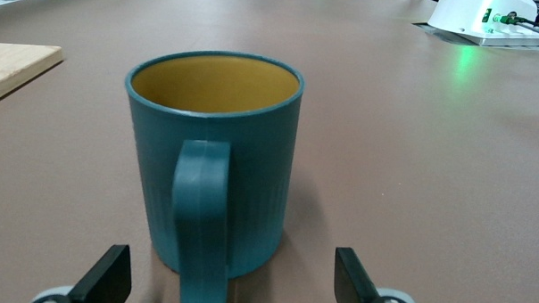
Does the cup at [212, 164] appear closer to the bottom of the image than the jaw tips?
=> no
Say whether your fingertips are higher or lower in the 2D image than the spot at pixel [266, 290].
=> higher
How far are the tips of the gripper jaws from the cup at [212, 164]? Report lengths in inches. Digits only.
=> 2.6
